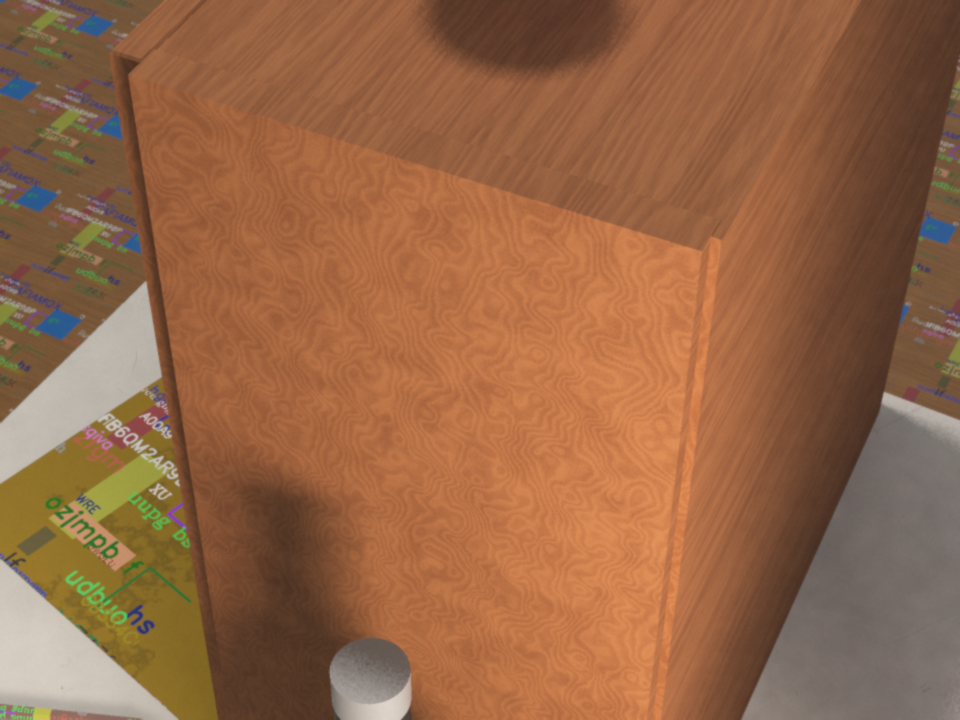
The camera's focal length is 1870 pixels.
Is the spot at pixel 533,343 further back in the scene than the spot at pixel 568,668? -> No.
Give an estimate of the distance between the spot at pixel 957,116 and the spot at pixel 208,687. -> 217.6 centimetres.
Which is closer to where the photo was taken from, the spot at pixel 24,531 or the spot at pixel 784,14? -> The spot at pixel 784,14.
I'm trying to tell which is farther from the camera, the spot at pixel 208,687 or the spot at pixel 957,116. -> The spot at pixel 957,116.
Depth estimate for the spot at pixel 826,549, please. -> 112.4 centimetres.
